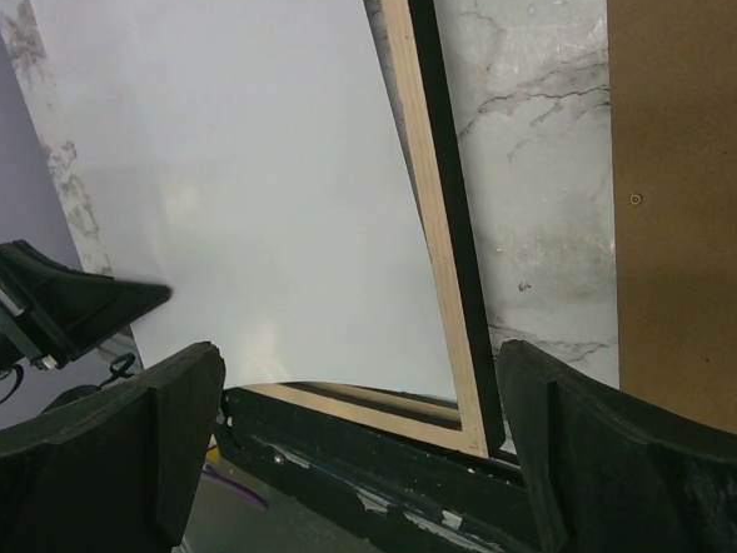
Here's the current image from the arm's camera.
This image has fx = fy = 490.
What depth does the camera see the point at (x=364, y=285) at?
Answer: 0.326 m.
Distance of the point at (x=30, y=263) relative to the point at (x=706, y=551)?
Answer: 0.432 m.
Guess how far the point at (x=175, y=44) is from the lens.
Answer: 0.383 m.
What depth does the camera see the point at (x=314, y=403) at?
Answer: 0.374 m.
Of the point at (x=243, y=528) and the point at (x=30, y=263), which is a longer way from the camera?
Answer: The point at (x=243, y=528).
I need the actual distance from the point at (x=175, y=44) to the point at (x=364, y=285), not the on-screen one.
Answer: 0.243 m.
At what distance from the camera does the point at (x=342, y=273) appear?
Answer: 0.336 m.
